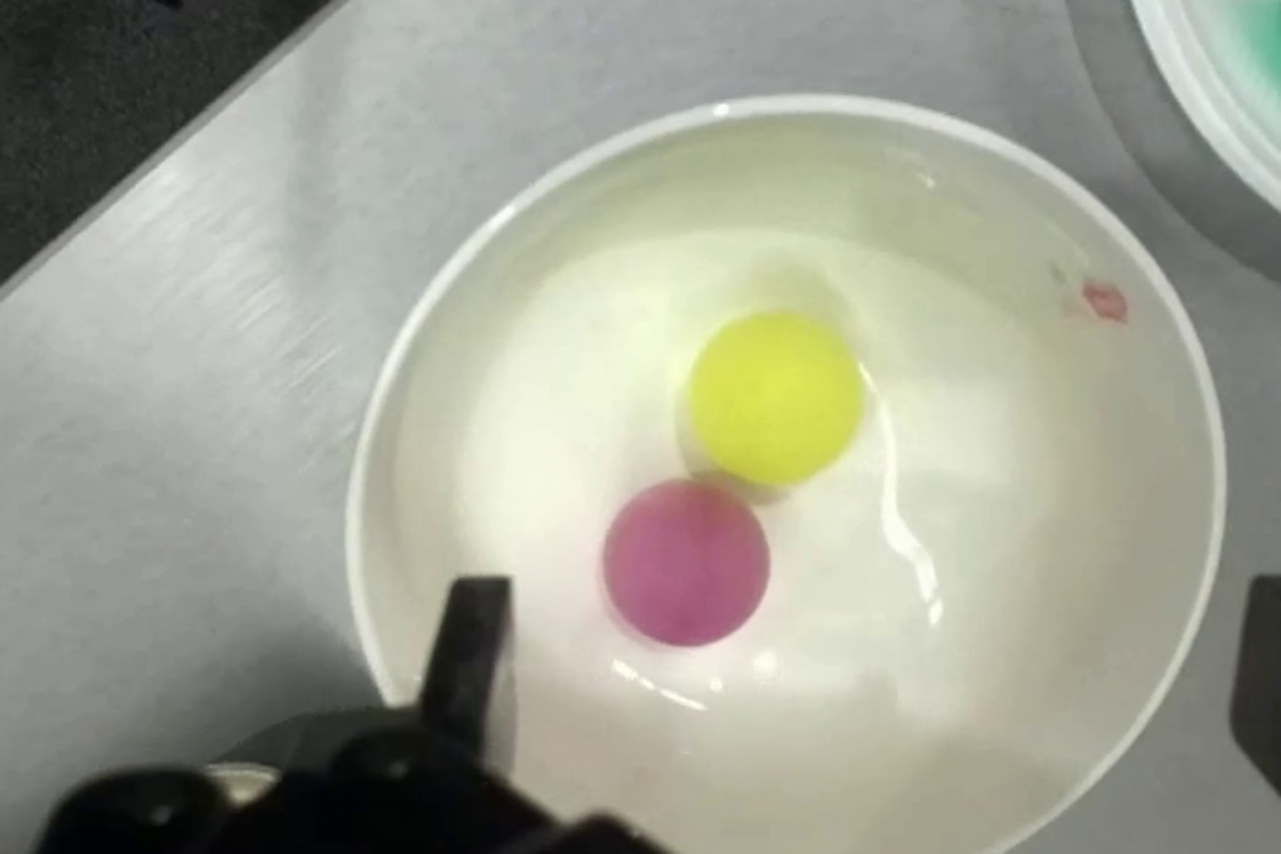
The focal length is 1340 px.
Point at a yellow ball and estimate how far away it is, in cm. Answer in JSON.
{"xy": [776, 400], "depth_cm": 29.2}
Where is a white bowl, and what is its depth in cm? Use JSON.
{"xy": [1182, 594], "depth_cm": 27.7}
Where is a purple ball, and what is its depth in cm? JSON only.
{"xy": [689, 565], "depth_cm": 31.1}
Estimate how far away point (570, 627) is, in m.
0.328
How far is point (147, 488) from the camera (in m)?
0.344
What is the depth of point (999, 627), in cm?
32.0
